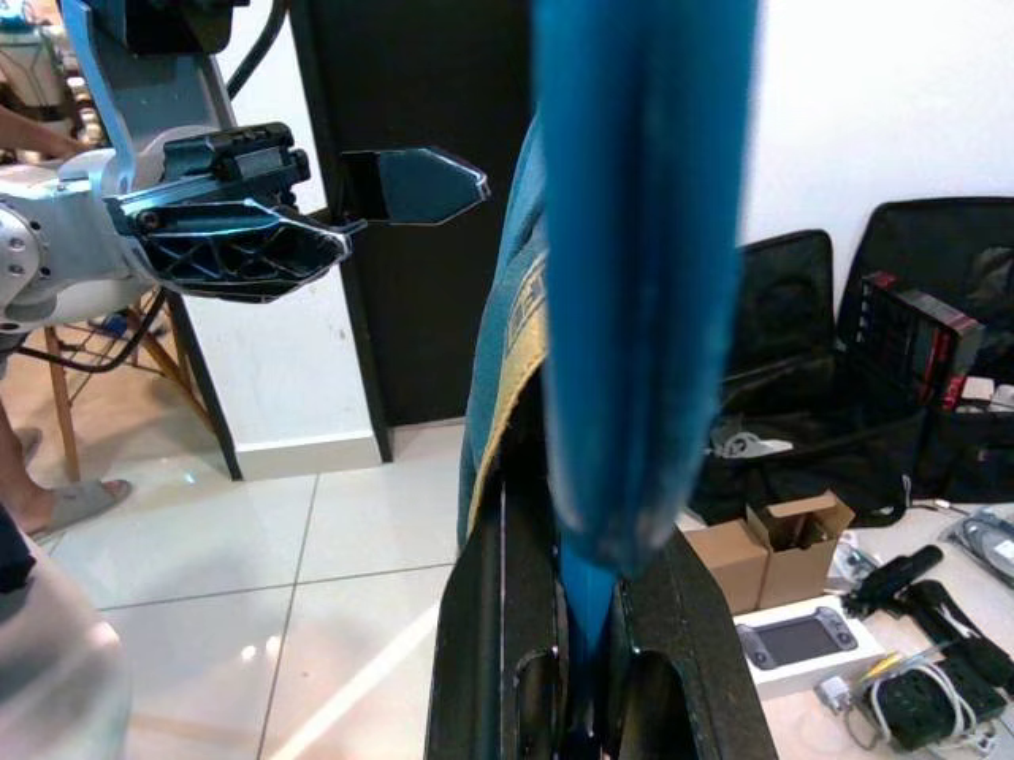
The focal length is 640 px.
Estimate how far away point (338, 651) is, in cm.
109.7
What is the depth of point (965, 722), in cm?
89.2
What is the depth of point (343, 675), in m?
1.06
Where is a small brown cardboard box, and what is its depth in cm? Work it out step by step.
Position in the image: (726, 547)
Endpoints: (716, 526), (758, 595)
Size in the image = sqrt((758 - 716)^2 + (595 - 526)^2) = 81 px
Actual size ≈ 12.7 cm
Distance = focal length * actual size / size in the image = 640 * 12.7 / 81 = 100.3 cm
